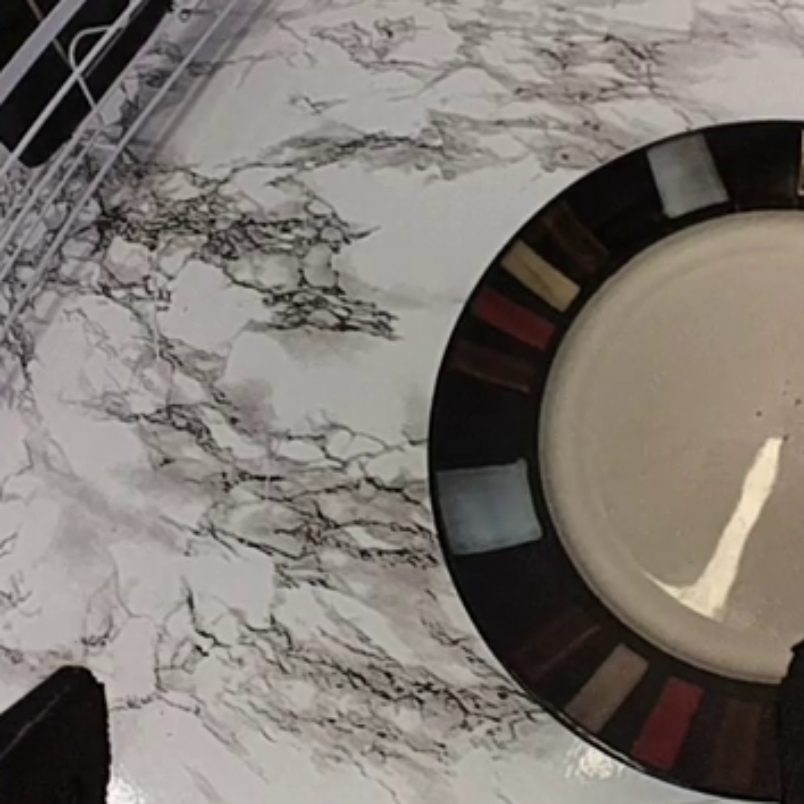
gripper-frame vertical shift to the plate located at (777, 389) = down 3.3 cm
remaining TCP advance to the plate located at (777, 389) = 13.6 cm
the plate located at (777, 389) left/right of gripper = right
